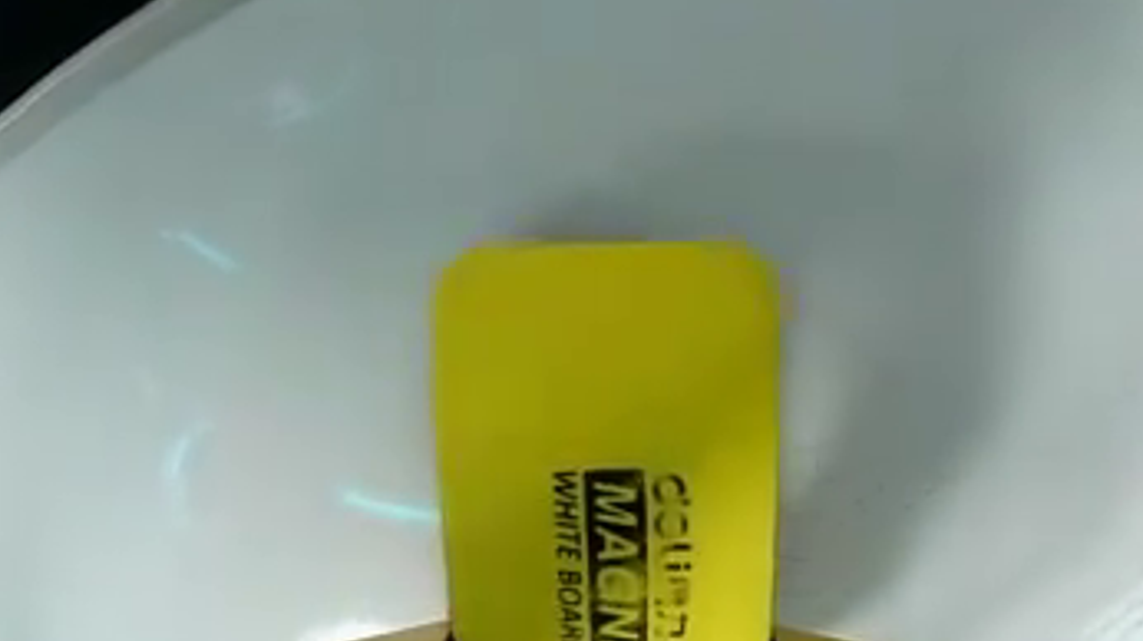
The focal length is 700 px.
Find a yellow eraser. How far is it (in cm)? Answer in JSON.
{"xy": [606, 371], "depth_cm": 9.0}
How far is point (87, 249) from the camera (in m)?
0.123
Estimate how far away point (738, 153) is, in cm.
12.5
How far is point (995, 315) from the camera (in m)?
0.124
